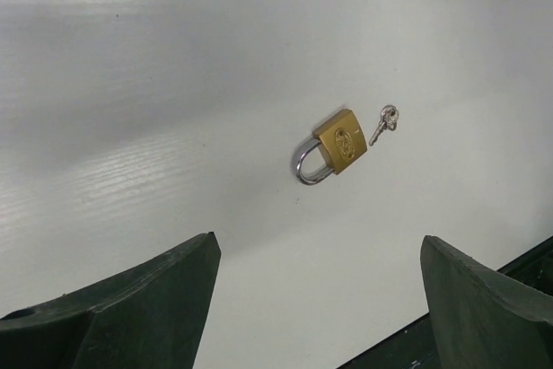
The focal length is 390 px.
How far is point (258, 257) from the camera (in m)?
0.280
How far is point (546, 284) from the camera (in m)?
0.554
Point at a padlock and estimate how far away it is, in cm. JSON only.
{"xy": [339, 137], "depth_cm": 27.2}
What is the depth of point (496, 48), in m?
0.347
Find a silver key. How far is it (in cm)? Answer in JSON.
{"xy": [390, 113], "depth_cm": 30.2}
